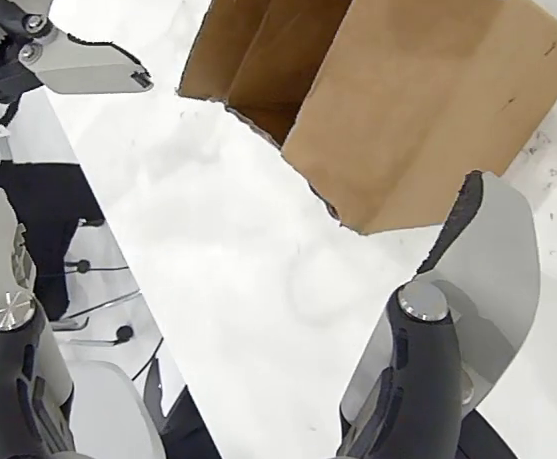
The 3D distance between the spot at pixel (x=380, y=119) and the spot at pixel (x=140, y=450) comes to 42.3 cm.
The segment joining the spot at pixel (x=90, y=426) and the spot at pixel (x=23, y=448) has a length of 42.7 cm.
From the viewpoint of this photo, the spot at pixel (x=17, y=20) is 16.9 cm away.
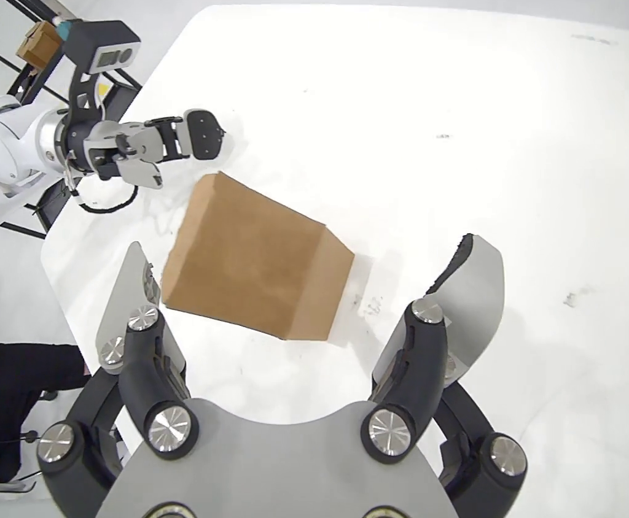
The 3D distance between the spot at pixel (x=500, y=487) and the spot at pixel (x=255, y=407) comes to 24.1 cm.
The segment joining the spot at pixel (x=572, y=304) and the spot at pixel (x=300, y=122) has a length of 30.6 cm.
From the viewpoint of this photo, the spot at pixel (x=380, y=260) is 26.4 cm away.
